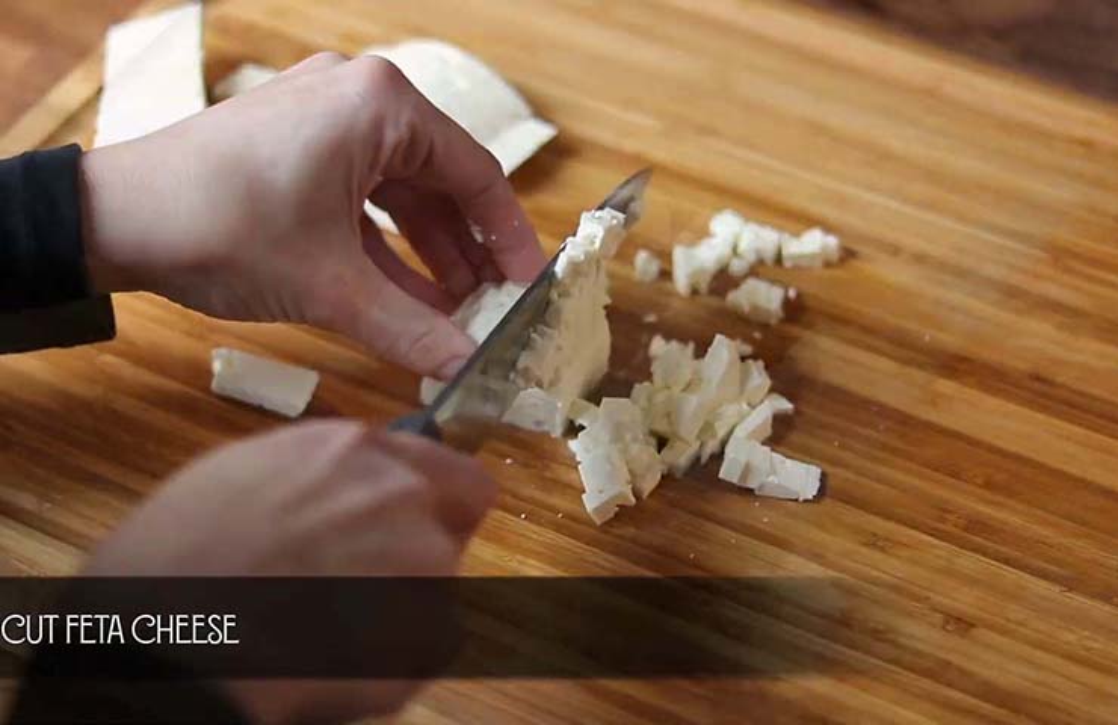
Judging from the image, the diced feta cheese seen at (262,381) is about 1.3 inches long.
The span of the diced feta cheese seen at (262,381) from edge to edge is 0.6 inches.
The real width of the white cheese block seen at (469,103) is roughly 2.7 inches.
